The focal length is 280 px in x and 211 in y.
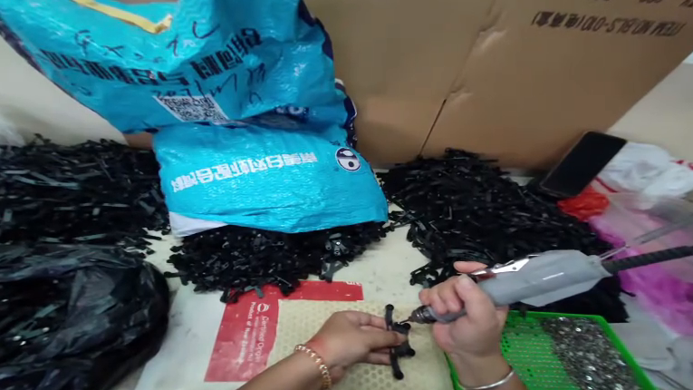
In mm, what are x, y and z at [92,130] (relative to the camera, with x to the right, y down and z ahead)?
(-556, -186, 606)

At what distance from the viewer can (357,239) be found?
18.44 inches

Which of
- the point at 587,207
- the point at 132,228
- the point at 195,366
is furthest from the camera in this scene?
the point at 587,207

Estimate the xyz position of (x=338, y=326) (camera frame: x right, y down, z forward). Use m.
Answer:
(-0.009, 0.204, 0.315)

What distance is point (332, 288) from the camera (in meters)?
0.439

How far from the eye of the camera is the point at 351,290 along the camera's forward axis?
1.442 feet

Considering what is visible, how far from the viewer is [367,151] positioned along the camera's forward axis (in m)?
0.661

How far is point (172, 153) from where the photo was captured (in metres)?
0.422

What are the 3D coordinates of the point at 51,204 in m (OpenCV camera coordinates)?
(-0.472, 0.021, 0.424)

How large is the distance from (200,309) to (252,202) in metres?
0.218

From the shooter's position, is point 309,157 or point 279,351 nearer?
point 279,351

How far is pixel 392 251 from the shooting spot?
1.711 feet

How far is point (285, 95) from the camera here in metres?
0.392

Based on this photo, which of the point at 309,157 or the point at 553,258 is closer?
the point at 553,258

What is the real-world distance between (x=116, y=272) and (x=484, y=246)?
532 mm

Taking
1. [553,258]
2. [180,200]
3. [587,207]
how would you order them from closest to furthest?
[553,258] → [180,200] → [587,207]

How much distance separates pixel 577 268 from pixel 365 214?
273 mm

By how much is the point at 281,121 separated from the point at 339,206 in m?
0.224

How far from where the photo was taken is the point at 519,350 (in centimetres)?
38.5

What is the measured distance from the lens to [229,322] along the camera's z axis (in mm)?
370

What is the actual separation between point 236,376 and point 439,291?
28.5 centimetres

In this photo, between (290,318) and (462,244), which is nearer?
(290,318)

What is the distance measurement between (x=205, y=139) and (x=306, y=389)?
0.427 m
